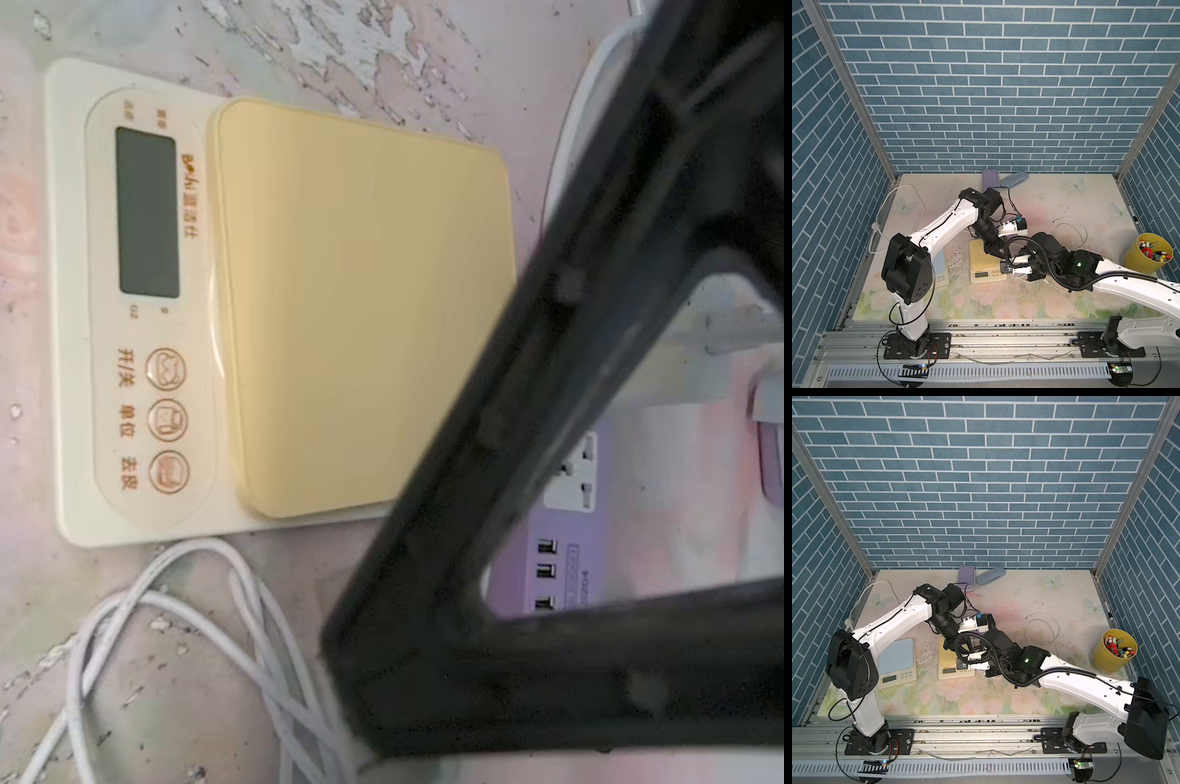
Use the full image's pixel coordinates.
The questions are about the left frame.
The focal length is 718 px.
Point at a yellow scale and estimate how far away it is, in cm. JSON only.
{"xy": [348, 302], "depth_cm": 25.7}
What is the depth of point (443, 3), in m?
0.330
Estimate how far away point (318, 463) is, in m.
0.244
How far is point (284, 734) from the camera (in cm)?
26.3
